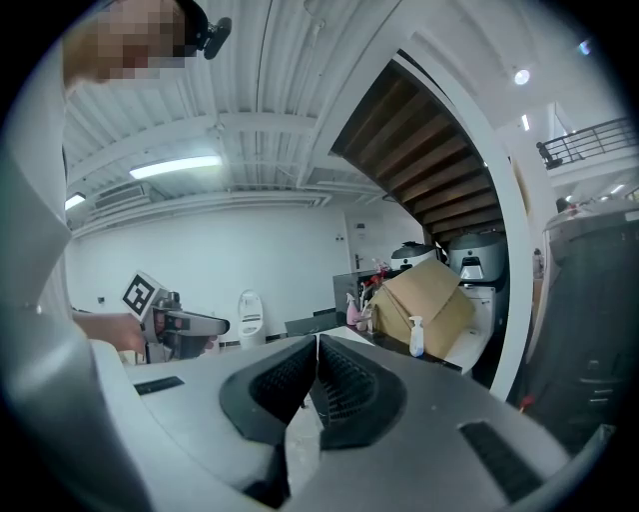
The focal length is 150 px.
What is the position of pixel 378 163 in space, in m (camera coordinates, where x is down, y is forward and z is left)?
(-1.289, 1.766, -0.805)

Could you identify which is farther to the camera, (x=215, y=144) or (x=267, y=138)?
(x=267, y=138)

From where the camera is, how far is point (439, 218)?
1949mm

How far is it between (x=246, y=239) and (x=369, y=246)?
2660 mm

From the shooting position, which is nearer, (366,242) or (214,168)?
(214,168)

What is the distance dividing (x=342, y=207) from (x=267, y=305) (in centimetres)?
258.0

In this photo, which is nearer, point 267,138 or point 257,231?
point 267,138

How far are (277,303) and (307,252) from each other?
1110mm

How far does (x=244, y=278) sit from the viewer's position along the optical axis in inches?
97.32

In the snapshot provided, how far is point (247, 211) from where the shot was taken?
8.542 ft

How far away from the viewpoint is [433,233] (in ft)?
7.63

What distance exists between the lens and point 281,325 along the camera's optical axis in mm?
2587

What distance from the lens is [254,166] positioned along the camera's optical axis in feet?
6.83

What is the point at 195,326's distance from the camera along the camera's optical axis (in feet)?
0.59

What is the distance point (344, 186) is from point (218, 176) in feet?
7.15

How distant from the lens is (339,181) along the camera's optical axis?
2557 millimetres

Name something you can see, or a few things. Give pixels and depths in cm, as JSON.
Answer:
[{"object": "white spray bottle", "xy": [416, 338], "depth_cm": 50.3}]

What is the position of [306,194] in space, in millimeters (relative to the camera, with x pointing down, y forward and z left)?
(-1144, 2559, 241)
